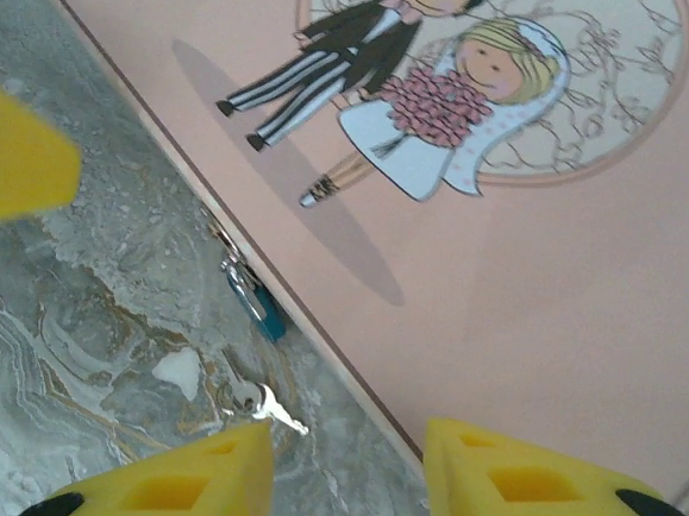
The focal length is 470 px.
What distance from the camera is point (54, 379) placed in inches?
7.53

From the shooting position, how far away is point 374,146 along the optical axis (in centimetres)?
12.8

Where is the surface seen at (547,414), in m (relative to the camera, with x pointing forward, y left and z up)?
(0.105, -0.047, -0.036)

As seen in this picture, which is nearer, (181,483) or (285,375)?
(181,483)

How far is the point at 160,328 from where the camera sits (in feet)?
0.650

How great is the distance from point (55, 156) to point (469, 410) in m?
0.115

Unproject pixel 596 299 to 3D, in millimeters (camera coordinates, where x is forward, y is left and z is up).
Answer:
(113, -62, -10)

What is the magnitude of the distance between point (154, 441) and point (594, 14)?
21.7cm

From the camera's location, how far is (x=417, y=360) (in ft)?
0.358

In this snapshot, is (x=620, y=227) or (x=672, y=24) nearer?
(x=620, y=227)

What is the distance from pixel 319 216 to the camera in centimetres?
12.1

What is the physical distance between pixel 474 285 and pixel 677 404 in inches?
2.09

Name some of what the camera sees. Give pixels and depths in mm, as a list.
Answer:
- key [273, 414]: 186 mm

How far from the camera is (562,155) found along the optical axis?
0.415 feet

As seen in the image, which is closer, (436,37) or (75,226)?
(436,37)

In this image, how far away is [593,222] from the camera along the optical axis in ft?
0.394

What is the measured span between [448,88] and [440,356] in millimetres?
77

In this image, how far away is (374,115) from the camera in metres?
0.132
